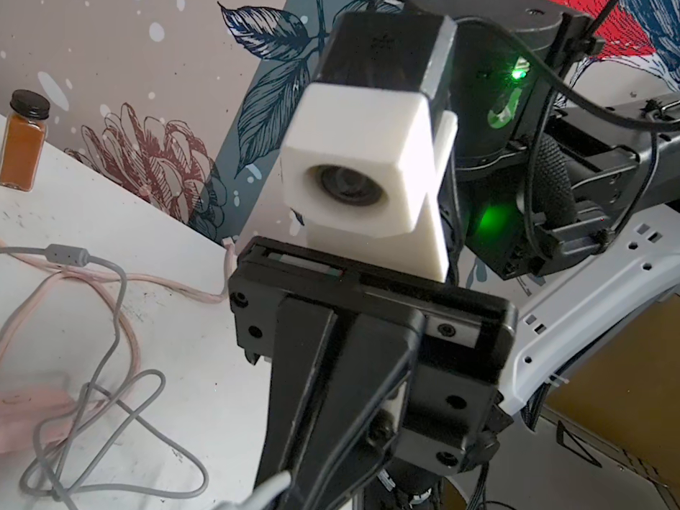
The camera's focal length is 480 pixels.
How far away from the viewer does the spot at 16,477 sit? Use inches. 11.8 in.
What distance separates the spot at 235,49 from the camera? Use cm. 68.0 cm.
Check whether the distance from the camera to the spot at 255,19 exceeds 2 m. No.
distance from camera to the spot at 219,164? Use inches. 29.4 in.
